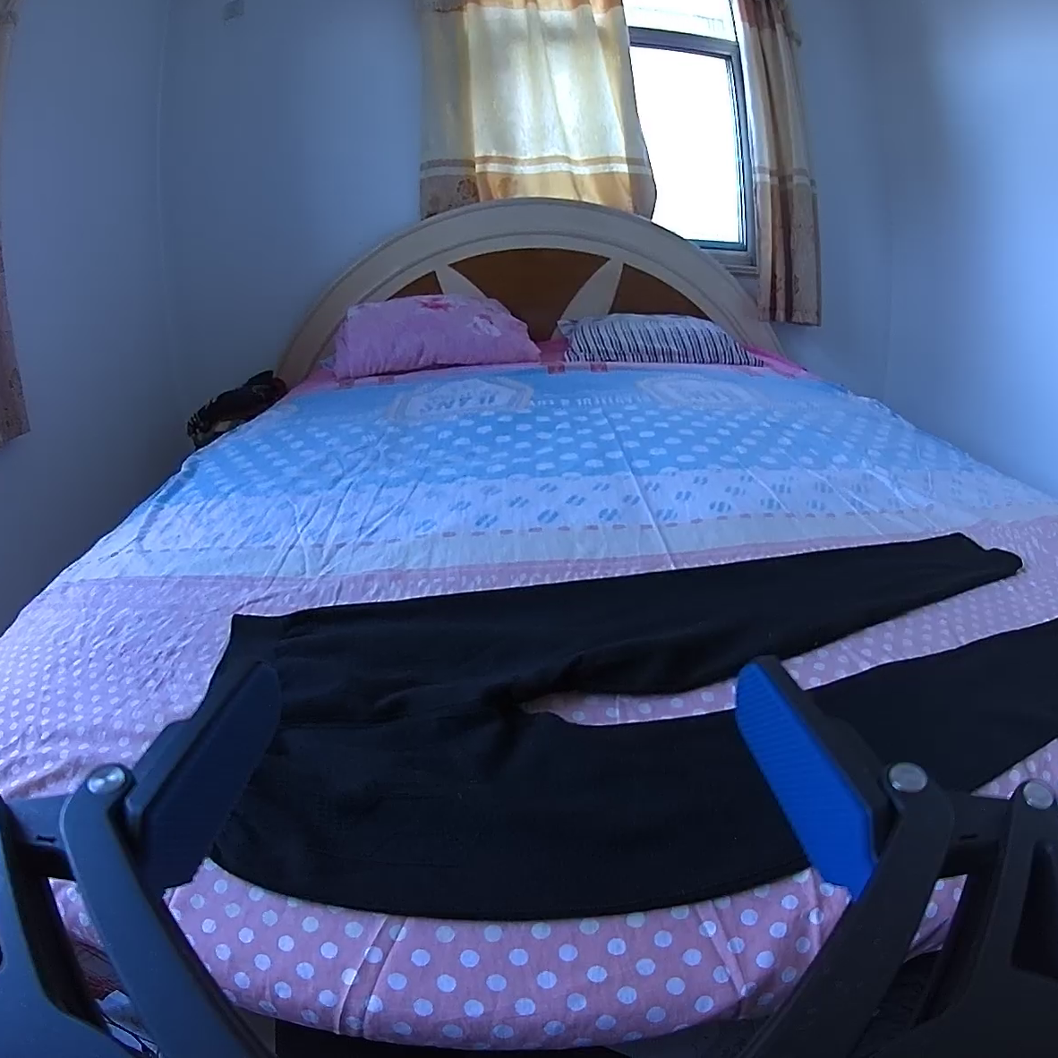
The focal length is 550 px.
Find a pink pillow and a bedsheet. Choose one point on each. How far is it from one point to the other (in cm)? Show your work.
Pink pillow: pixel (418, 332), depth ≈ 148.7 cm
Bedsheet: pixel (477, 478), depth ≈ 78.3 cm
Offset across the image ≈ 49.3 cm
Depth offset = 148.7 - 78.3 = 70.4 cm
Straight-line distance = sqrt(offset across the image^2 + depth offset^2) = sqrt(49.3^2 + 70.4^2) = 85.9 cm
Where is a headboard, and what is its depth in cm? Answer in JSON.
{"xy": [552, 260], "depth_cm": 178.4}
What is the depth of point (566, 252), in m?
1.771
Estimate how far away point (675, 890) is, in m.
0.226
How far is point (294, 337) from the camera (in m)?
1.881
